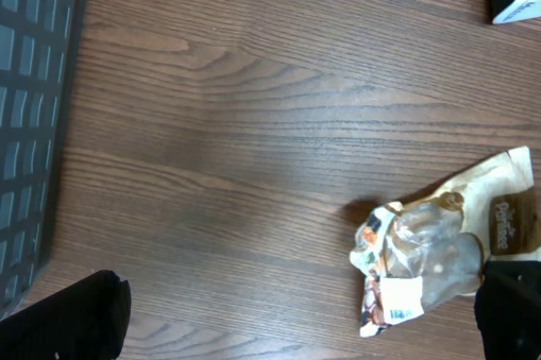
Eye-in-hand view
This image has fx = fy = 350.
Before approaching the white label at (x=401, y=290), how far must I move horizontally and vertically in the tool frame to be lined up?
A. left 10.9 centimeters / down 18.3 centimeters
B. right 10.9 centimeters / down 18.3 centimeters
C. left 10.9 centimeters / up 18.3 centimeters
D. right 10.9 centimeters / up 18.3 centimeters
B
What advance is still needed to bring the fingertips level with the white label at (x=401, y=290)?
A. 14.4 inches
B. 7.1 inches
B
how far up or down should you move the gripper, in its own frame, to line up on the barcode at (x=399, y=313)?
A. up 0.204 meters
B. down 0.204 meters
B
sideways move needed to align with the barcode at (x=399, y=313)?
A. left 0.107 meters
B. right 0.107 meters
B
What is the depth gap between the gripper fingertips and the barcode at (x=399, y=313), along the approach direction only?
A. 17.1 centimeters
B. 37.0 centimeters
A
